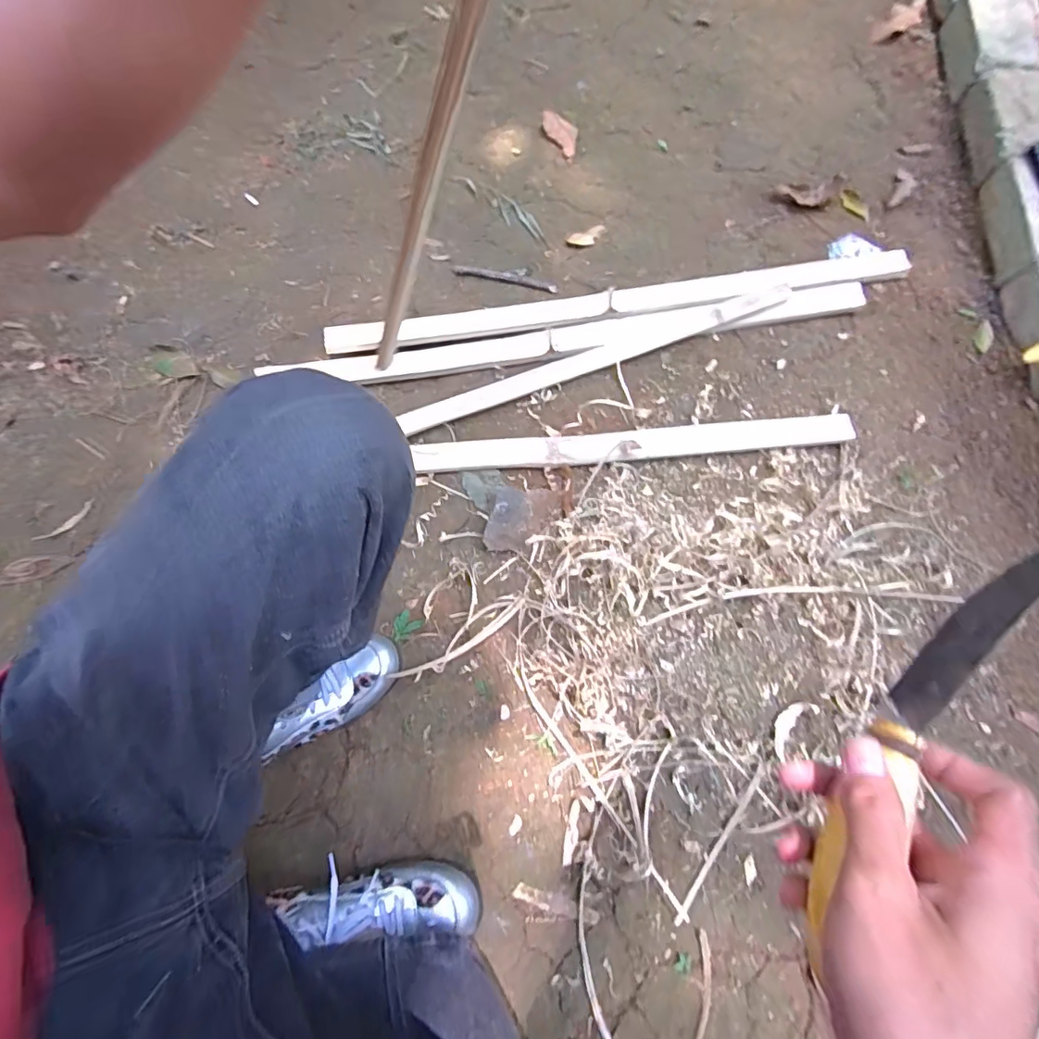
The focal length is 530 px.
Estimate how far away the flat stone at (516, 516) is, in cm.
66.7
